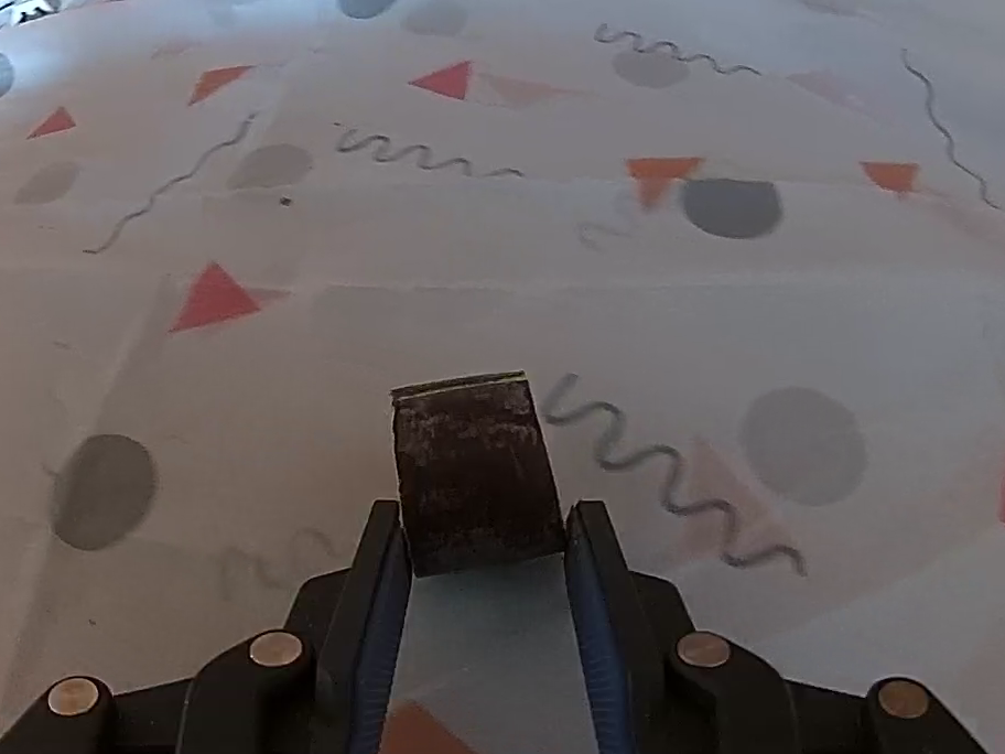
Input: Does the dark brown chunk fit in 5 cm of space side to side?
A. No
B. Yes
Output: B
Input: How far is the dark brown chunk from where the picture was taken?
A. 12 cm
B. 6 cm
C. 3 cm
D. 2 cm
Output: A
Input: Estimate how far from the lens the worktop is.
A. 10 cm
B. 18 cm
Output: B
